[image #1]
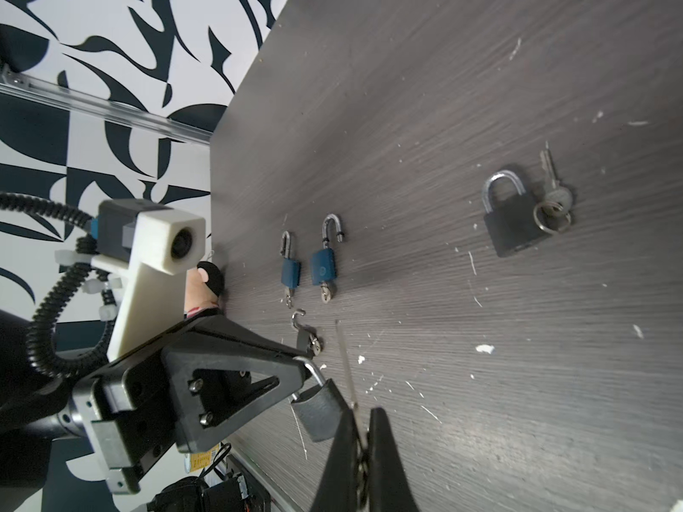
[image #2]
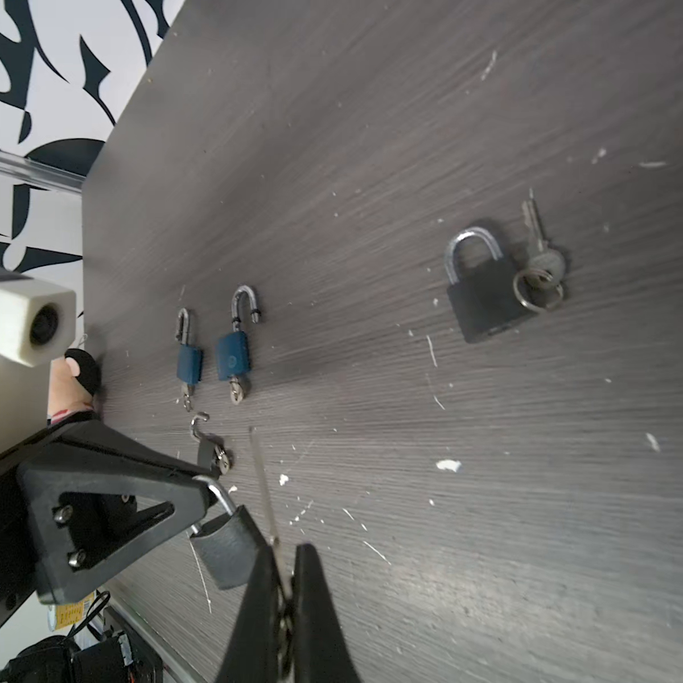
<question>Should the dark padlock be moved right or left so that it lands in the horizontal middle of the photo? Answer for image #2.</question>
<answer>left</answer>
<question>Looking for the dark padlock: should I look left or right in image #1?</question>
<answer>right</answer>
